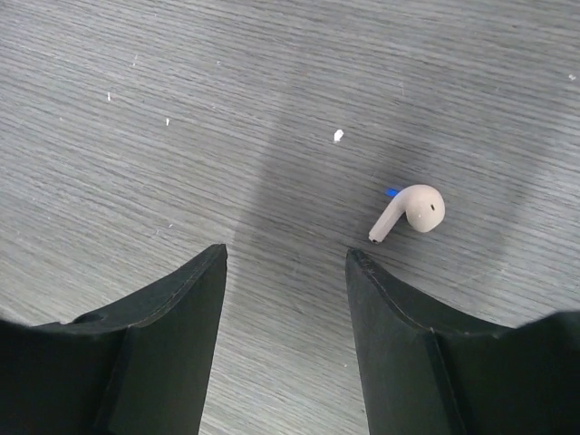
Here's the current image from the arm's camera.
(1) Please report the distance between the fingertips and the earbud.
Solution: 0.059 metres.
